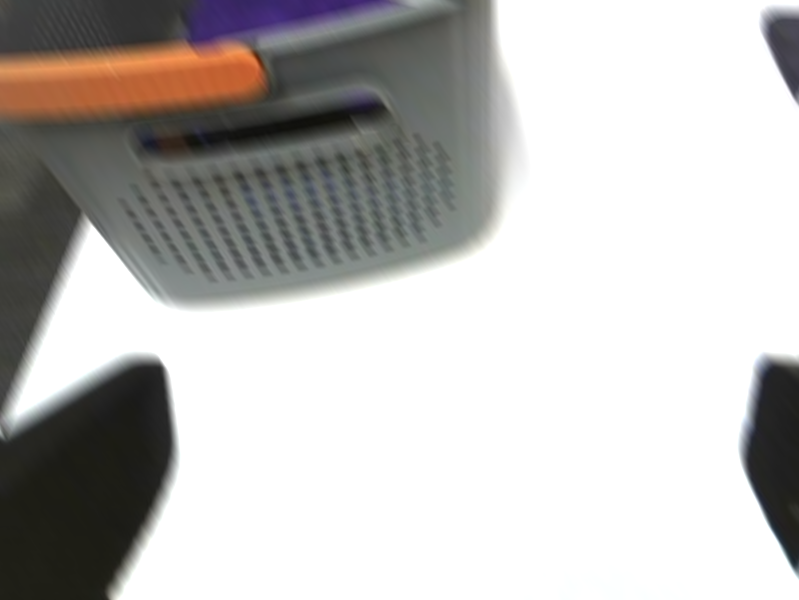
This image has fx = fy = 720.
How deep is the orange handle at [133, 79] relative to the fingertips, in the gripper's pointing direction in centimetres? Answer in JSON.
{"result_cm": 19}

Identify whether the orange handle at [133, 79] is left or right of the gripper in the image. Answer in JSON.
{"result": "left"}

